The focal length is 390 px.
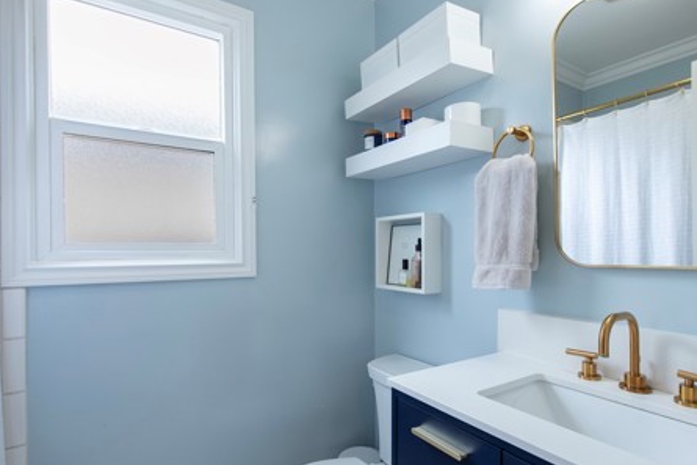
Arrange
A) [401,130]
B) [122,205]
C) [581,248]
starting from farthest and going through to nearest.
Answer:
1. [401,130]
2. [122,205]
3. [581,248]

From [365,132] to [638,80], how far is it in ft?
3.53

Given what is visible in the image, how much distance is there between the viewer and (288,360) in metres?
1.66

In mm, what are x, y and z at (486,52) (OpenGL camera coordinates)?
(471, 608, -1376)

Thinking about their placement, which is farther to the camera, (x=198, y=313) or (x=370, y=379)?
(x=370, y=379)

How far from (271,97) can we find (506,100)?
3.03ft

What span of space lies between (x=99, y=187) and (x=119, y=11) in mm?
635

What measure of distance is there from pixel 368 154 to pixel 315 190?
0.29 m

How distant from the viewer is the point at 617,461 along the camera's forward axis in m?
0.64

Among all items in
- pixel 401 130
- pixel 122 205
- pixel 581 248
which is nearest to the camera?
pixel 581 248

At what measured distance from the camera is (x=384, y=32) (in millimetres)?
1913

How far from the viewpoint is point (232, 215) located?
1.59m

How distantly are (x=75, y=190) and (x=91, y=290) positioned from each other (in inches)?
13.5

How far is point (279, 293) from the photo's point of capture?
1.66 m

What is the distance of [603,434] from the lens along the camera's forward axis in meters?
0.94

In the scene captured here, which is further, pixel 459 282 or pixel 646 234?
pixel 459 282

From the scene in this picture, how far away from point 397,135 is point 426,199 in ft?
0.94

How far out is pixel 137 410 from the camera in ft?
4.45

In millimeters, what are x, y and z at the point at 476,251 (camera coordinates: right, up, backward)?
(412, -64, -1256)

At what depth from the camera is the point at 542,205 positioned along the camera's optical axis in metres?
1.22

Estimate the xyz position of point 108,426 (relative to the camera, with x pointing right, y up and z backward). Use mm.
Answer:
(-809, -660, -1308)

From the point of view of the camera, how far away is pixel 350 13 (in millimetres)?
1913

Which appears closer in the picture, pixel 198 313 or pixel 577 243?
pixel 577 243
